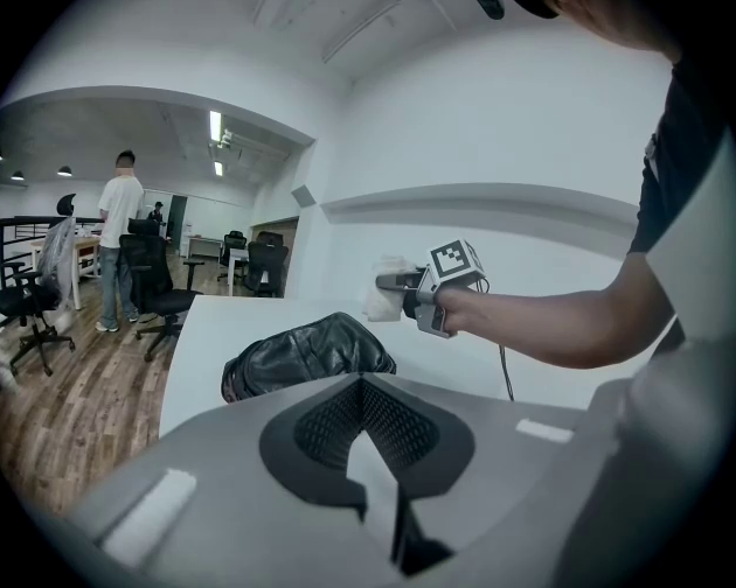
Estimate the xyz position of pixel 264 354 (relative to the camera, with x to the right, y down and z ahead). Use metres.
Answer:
(-0.235, 0.139, 0.358)

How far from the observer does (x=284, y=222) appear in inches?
109.11

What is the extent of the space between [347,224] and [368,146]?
0.657m

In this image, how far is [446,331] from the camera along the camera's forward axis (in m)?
0.280

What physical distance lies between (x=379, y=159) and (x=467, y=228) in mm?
746

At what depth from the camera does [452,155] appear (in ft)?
2.195

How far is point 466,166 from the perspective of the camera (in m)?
0.626

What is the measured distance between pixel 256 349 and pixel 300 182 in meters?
1.698

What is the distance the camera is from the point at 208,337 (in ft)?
1.286

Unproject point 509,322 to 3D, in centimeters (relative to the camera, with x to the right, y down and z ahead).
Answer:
(19.1, 3.9, 20.2)

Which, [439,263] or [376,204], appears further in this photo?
[376,204]

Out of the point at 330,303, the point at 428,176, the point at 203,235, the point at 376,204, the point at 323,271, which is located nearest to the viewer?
the point at 428,176

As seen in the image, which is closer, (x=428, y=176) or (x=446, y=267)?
(x=446, y=267)

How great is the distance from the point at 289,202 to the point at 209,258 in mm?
4235

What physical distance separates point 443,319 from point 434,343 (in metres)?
0.593

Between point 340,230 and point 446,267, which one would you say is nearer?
point 446,267

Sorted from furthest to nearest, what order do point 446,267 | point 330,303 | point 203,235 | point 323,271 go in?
point 203,235, point 323,271, point 330,303, point 446,267

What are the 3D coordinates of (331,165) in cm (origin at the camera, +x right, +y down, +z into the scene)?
(-34.9, -125.0, 145.4)

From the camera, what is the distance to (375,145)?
1038 millimetres

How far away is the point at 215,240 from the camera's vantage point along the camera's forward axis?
4240 mm

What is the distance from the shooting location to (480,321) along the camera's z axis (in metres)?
0.234

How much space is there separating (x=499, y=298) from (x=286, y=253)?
7.986ft

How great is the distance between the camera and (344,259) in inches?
58.25
